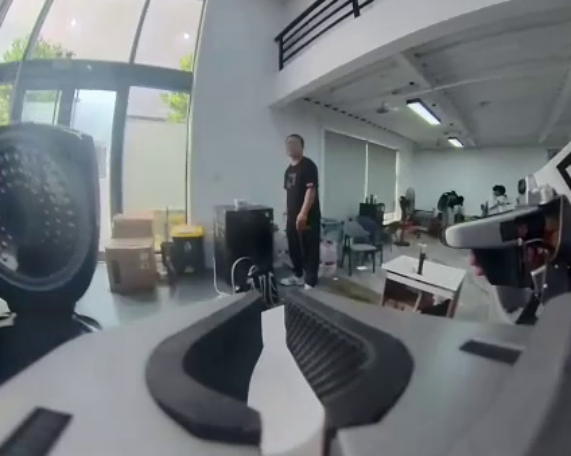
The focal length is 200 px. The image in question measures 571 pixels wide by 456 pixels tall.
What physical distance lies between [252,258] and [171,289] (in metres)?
0.93

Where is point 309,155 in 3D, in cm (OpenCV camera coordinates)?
(42.5, -125.3, 337.9)

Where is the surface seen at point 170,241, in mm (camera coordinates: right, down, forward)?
(-1374, 201, 2262)

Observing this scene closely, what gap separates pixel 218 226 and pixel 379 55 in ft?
7.86

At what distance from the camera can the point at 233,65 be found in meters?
2.29

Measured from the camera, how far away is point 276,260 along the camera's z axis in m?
2.77

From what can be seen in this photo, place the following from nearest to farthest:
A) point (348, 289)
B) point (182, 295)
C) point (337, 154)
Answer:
1. point (182, 295)
2. point (348, 289)
3. point (337, 154)

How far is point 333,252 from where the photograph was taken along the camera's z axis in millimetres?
2873

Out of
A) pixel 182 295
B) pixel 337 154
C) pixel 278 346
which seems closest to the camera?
pixel 278 346

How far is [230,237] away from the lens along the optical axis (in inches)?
82.01

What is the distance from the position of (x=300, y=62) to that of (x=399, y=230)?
4331 mm

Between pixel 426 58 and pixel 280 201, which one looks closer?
pixel 426 58

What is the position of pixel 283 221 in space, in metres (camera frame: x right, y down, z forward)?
(-0.031, -0.106, 3.340)

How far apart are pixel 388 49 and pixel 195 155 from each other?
8.078ft

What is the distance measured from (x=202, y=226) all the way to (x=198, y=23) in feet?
10.48

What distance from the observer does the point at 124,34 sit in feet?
4.97

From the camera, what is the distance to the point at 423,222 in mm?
5409

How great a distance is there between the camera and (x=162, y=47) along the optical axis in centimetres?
188.3

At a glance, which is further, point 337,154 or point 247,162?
point 337,154

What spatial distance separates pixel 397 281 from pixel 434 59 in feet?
7.85

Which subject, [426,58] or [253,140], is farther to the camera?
[253,140]

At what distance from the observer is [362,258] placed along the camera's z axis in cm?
368.9

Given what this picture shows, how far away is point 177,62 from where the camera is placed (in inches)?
81.62
